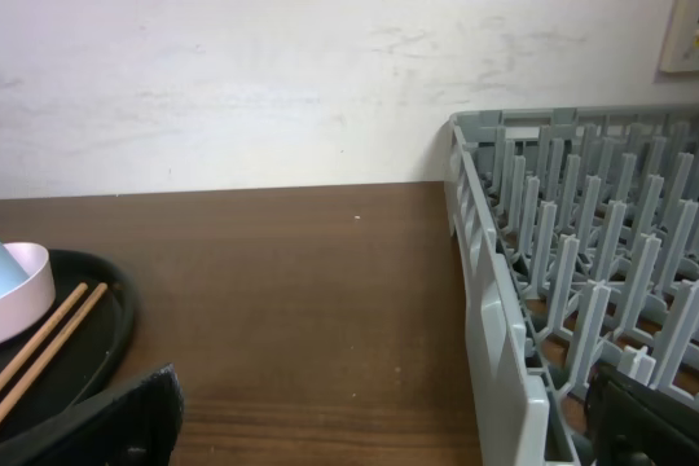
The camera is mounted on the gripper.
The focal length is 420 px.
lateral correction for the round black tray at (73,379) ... left
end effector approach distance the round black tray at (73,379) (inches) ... 6.7
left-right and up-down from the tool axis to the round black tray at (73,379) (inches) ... 9.3 left; 6.5 down
